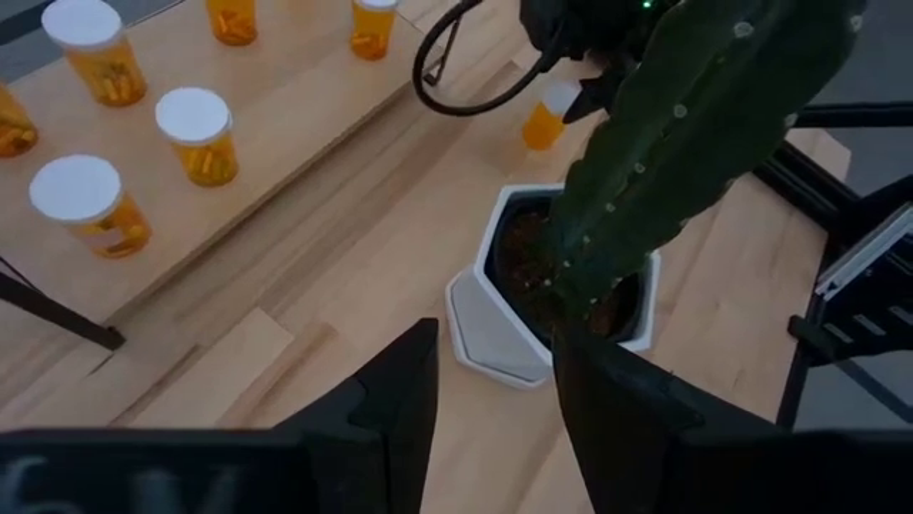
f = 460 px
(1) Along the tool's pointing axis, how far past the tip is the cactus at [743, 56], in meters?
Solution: 0.072 m from the fingertips.
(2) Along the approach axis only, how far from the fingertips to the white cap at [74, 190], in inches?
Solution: The white cap at [74, 190] is 6.8 in ahead.
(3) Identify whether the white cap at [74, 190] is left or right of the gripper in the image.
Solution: I'd say left.
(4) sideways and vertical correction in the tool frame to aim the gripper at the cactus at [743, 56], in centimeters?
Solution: Aligning the claw with the cactus at [743, 56] in the end effector's frame takes 8.5 cm to the right and 6.8 cm up.
